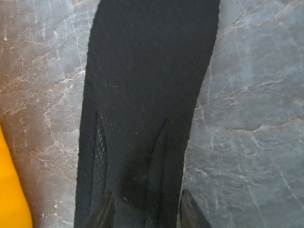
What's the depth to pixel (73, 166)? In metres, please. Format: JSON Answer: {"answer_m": 0.122}
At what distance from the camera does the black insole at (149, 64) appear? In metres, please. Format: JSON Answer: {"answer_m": 0.093}
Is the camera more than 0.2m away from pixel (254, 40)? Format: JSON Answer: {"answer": false}
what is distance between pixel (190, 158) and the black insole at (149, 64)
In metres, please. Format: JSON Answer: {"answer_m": 0.054}
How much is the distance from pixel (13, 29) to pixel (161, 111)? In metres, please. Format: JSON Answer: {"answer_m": 0.151}
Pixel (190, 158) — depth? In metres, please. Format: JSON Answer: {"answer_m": 0.099}
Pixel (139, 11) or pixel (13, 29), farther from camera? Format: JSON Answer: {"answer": "pixel (13, 29)"}
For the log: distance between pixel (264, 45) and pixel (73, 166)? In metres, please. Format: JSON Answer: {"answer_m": 0.136}
